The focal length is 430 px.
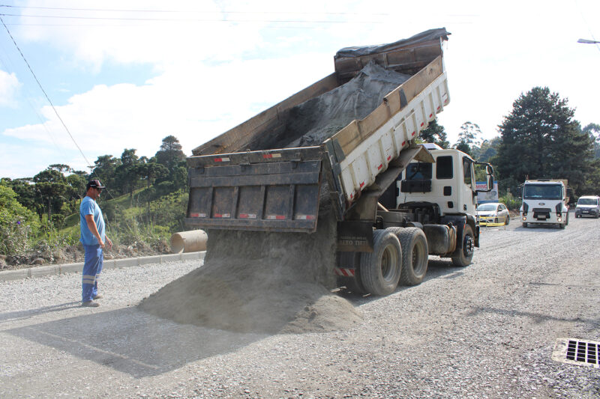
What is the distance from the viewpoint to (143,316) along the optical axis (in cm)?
572

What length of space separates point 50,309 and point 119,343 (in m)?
2.30

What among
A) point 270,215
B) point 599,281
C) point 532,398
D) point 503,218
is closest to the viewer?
point 532,398

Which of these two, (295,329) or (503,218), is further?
(503,218)

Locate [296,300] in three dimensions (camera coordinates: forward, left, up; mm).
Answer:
(5543, 43, -1301)

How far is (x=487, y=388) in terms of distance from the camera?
344 centimetres

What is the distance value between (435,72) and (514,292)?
4.47m

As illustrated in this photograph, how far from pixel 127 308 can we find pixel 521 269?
7868 millimetres

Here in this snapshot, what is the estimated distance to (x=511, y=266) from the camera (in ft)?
32.2

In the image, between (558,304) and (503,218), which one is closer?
(558,304)

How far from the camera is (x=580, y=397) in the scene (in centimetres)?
328

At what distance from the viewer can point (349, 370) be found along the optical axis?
12.5ft

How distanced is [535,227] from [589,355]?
71.1 ft

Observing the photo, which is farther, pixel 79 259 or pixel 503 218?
pixel 503 218

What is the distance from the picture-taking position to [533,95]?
57375 mm

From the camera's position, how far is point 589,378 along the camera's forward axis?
3621mm

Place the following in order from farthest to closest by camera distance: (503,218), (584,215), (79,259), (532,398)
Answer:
(584,215) > (503,218) > (79,259) > (532,398)

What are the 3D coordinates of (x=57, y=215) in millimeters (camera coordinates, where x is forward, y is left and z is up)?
(23969, 13483, -917)

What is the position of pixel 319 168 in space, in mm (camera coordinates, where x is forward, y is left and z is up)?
(5848, -269, 427)

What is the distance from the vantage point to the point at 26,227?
31.9 feet

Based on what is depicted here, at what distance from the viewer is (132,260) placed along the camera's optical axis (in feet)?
32.8

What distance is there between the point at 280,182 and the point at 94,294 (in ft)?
11.2

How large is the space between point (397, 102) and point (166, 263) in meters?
6.77
